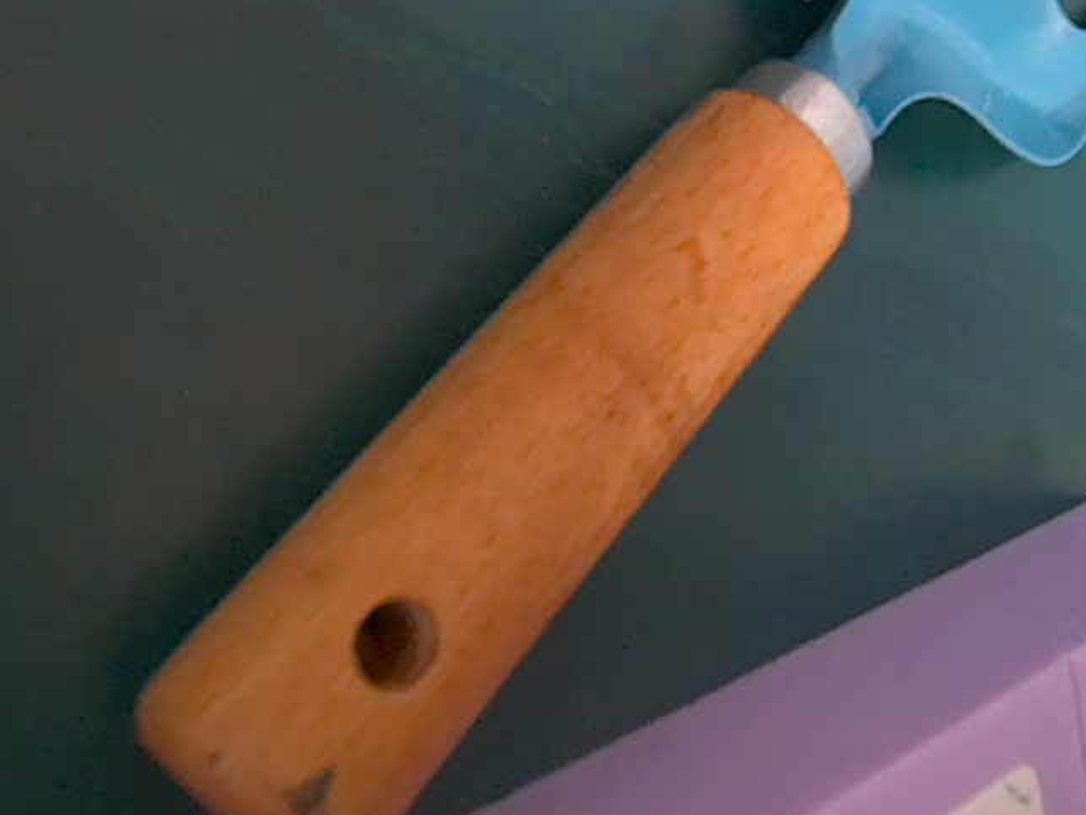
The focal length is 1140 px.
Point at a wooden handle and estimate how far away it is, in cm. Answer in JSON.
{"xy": [307, 712], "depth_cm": 8.8}
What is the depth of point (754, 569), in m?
0.136
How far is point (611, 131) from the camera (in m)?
0.126
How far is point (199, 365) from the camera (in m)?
0.102
